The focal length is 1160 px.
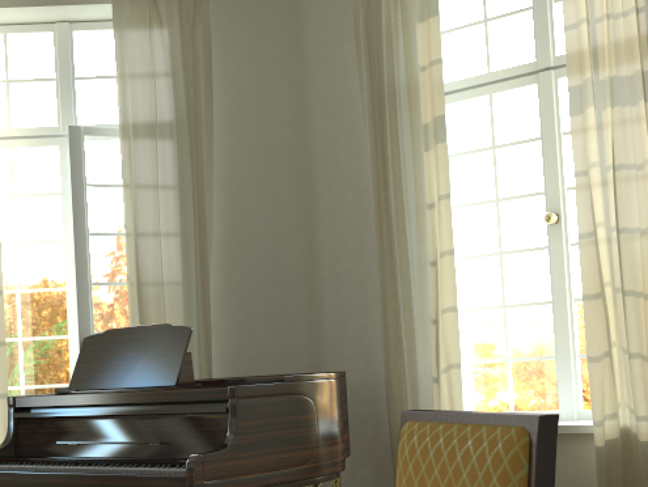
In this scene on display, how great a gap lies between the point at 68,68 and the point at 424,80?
90.9 inches

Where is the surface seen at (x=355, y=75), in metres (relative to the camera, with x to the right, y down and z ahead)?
(0.17, -0.95, 6.65)

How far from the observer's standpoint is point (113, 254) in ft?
22.3

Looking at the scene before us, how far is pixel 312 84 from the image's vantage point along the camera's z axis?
685cm

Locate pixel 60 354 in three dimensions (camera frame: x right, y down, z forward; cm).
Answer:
(-159, 67, 691)

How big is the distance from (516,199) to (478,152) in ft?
1.19

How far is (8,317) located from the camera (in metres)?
6.91

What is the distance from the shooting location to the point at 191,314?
653 cm

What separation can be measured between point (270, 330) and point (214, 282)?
1.42ft

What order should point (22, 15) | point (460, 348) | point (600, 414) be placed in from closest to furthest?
point (600, 414), point (460, 348), point (22, 15)

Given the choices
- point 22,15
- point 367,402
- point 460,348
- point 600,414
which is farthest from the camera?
point 22,15

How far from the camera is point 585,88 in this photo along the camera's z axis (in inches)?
221

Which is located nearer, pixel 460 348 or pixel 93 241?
pixel 460 348

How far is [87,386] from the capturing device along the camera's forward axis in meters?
5.12

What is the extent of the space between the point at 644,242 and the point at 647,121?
21.6 inches

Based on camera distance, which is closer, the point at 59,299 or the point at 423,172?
the point at 423,172

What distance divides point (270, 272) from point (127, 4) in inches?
68.3

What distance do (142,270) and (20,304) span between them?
3.18 feet

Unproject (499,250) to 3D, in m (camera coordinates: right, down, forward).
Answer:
(0.95, 0.04, 6.36)

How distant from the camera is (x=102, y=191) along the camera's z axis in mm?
6819

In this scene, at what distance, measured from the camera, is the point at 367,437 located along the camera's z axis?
648cm

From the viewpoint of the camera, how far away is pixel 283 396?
4.66 metres

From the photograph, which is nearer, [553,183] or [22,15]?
[553,183]
